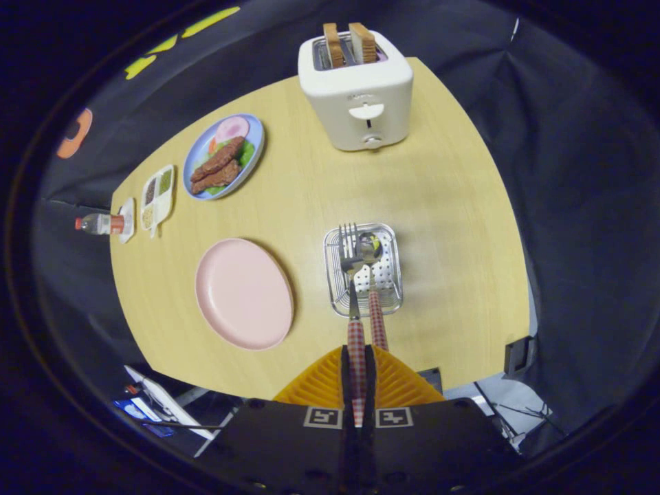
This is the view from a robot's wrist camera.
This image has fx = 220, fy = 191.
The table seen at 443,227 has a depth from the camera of 11.1 inches.
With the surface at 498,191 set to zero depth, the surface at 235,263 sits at 3.6 inches.
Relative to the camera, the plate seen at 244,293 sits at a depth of 13.9 inches.
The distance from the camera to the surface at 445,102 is 11.1 inches.
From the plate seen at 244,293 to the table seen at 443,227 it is 13.3 inches.
